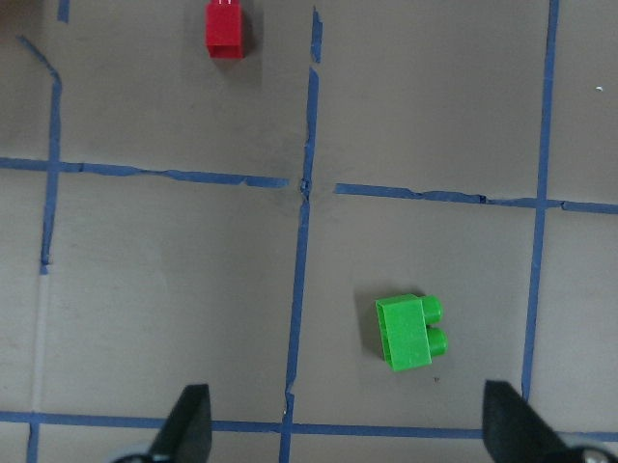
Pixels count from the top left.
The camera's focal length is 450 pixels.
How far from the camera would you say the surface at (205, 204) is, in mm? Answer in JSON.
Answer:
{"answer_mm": 433}
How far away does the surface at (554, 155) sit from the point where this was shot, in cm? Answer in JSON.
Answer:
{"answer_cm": 45.5}
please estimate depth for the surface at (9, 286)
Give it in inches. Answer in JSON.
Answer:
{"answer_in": 16.6}
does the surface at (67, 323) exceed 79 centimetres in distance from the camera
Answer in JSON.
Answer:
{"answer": false}
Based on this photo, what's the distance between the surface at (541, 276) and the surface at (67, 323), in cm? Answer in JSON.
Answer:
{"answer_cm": 47.1}
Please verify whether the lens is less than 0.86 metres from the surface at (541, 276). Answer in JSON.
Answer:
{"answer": true}
